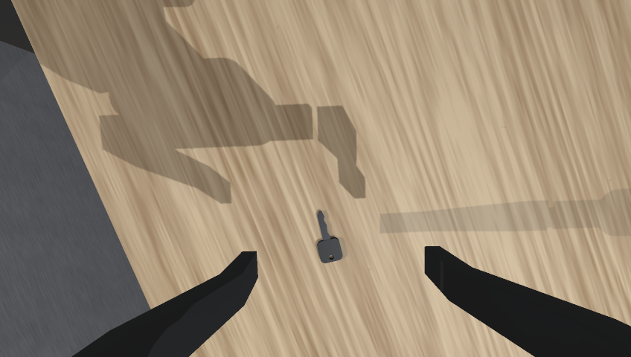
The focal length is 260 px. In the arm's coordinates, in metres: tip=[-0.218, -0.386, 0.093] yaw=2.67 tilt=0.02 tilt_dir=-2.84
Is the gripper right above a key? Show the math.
Key: pixel (327, 243)
Spot straight below the gripper: (332, 227)
Error right in the picture ≈ -0.004 m
Error up in the picture ≈ -0.012 m
Picture right, in the arm's axes = (cos(yaw), sin(yaw)) = (cos(2.67), sin(2.67)) = (-0.891, 0.454)
Picture up, in the arm's axes = (-sin(yaw), cos(yaw)) = (-0.454, -0.891)
Move = error right · picture right + error up · picture up = -0.004 · (-0.891, 0.454) + (-0.012) · (-0.454, -0.891) = (0.009, 0.009) m
Goal = tip + move = (-0.218, -0.386) + (0.009, 0.009) = (-0.209, -0.377) m
Length of the move = √(0.009² + 0.009²) = 0.013 m
Lined up (within 0.02 m)? 0.013 < 0.02, so yes
